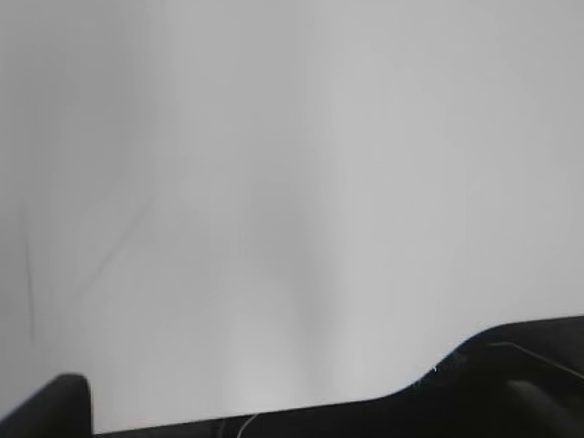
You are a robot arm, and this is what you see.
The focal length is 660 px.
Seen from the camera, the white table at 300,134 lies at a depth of 28 cm.
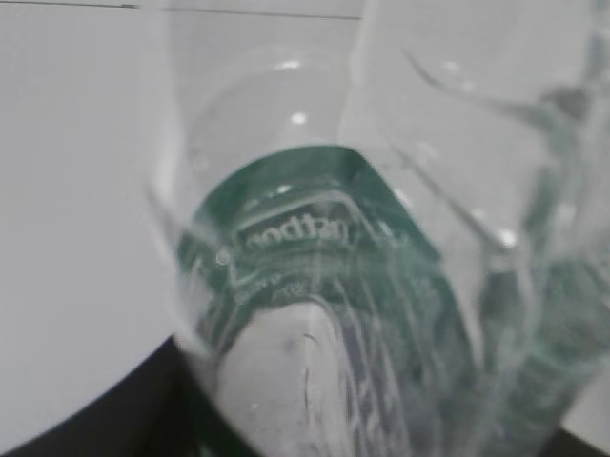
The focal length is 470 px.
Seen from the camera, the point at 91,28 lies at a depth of 33 cm.
